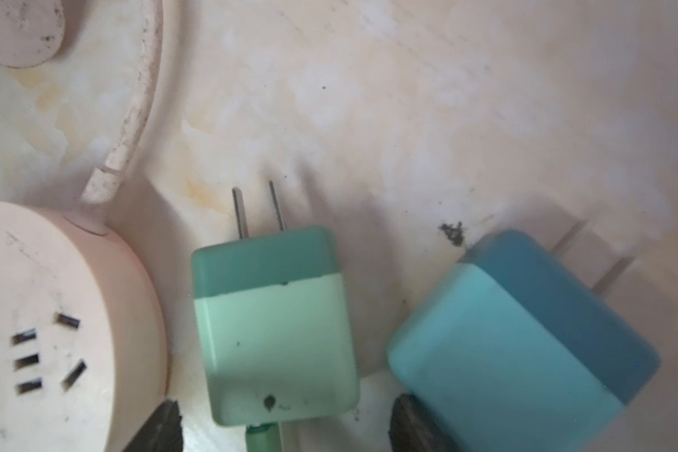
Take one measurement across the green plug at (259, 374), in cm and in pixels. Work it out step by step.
Actual size ≈ 4.0 cm
Opposite edges: (206, 382), (355, 360)
Apparent size = √((355 - 206)² + (382 - 360)²) = 151 px
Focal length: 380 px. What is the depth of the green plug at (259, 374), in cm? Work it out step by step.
Distance from the camera = focal length · actual size / apparent size = 380 · 4.0 / 151 = 10.1 cm
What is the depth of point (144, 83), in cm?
13.0
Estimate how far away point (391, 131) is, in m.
0.127
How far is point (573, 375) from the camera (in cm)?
8.4
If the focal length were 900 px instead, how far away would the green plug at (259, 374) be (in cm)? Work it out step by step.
Distance from the camera = focal length · actual size / apparent size = 900 · 4.0 / 151 = 23.8 cm
